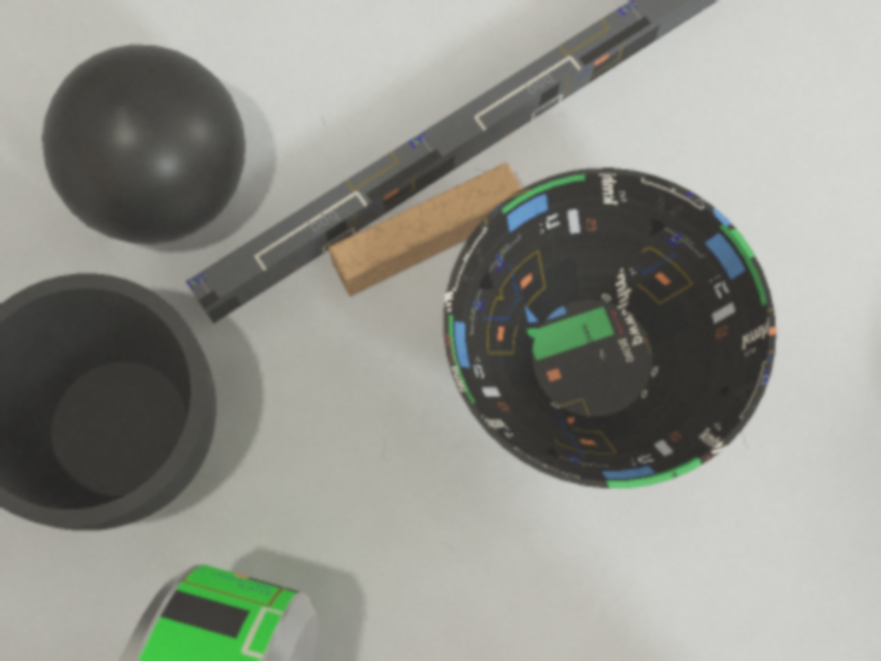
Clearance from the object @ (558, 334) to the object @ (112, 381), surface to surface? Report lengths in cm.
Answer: 6.2 centimetres
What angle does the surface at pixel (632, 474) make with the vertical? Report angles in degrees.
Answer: 27°
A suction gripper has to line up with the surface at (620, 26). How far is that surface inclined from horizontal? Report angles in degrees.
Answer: 0°
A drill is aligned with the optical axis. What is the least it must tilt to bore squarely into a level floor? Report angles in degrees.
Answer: 15°
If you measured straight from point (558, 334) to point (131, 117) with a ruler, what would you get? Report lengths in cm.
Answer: 13.6 centimetres
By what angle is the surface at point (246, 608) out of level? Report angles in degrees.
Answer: 56°
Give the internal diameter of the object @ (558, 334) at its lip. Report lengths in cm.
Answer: 8.5 centimetres
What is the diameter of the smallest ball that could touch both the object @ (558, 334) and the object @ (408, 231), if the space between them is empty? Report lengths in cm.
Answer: 1.6 centimetres
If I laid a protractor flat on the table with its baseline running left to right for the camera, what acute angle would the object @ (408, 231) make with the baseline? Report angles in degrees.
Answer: 27°
